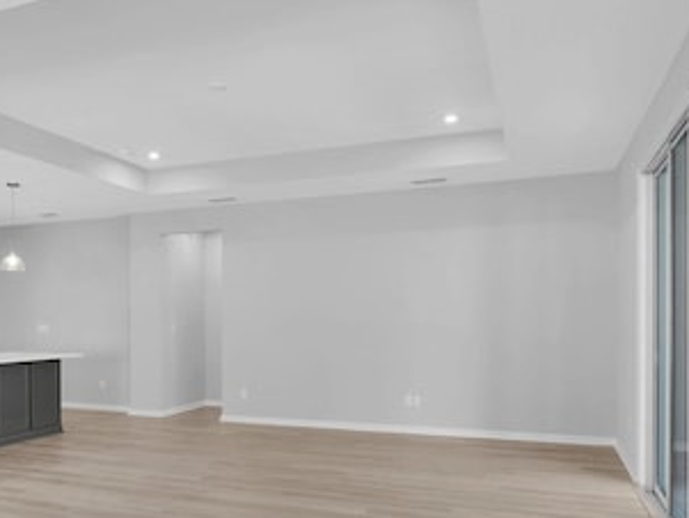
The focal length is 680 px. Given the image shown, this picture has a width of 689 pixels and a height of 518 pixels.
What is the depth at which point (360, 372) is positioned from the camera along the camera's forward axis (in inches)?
302

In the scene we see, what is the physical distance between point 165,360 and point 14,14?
5702mm

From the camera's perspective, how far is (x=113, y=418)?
8183 mm

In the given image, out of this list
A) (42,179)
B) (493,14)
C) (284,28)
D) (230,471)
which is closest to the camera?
(493,14)

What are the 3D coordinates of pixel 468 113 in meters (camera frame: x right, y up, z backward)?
(0.96, 1.16, -5.94)

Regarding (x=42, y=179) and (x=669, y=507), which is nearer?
(x=669, y=507)

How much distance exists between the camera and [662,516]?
14.4 ft

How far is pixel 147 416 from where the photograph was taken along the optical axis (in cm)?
837

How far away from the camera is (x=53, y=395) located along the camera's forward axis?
702 cm

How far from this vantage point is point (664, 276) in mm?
4823

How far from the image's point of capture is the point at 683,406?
402cm

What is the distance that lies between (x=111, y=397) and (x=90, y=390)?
14.1 inches

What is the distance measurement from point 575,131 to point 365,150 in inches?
78.8

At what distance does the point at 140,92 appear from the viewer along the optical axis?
16.2 ft

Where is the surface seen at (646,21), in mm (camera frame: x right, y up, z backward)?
(1381, 1091, -3573)

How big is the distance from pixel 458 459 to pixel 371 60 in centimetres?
346

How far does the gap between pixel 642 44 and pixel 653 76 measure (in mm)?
560

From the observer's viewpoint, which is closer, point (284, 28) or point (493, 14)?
point (493, 14)

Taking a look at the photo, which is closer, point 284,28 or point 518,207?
point 284,28

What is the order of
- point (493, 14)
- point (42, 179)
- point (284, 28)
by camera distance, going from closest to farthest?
1. point (493, 14)
2. point (284, 28)
3. point (42, 179)

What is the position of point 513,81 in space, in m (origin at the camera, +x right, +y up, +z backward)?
(0.96, 1.02, -4.34)

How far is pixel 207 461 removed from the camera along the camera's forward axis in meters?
5.73

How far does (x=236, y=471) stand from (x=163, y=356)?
139 inches
